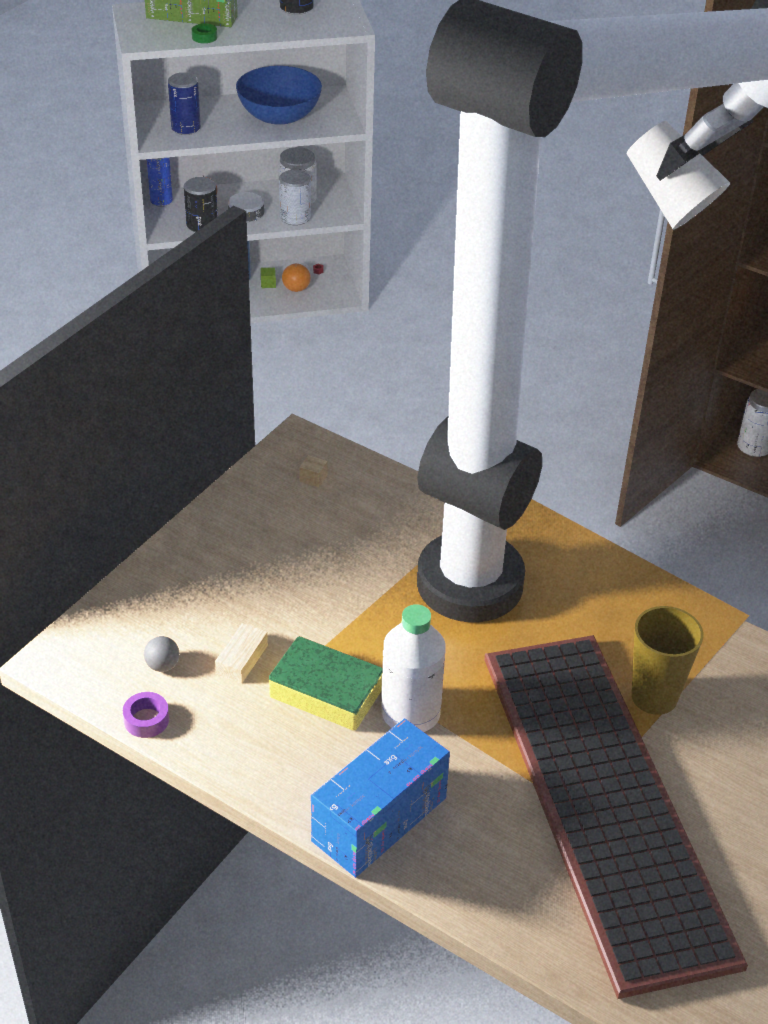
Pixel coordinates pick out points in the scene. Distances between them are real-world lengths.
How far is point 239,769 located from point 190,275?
60.8 cm

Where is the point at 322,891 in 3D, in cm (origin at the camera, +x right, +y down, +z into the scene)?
(-10.4, 64.0, 264.7)

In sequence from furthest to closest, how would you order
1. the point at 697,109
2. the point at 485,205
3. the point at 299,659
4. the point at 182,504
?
the point at 697,109 → the point at 182,504 → the point at 299,659 → the point at 485,205

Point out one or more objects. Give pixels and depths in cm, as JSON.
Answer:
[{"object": "keyboard", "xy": [613, 820], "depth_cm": 160.0}, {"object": "bottle", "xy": [413, 670], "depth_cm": 162.6}]

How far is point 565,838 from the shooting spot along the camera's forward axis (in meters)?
1.586

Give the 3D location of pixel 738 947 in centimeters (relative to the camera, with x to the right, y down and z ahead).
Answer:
(33.8, 41.6, 150.0)

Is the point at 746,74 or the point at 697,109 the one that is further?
the point at 697,109

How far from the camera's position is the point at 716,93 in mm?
2687

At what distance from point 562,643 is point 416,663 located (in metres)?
0.231

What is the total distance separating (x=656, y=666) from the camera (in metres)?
1.663

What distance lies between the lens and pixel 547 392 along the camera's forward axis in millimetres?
3650

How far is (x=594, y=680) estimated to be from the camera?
1.737m

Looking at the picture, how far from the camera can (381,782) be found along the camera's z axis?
155.1 cm

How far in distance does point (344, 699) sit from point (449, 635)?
178 mm

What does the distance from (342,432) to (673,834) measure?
6.687ft

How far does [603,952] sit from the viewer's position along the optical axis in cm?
149.3

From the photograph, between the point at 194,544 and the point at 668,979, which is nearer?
the point at 668,979

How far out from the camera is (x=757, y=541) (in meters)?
3.301
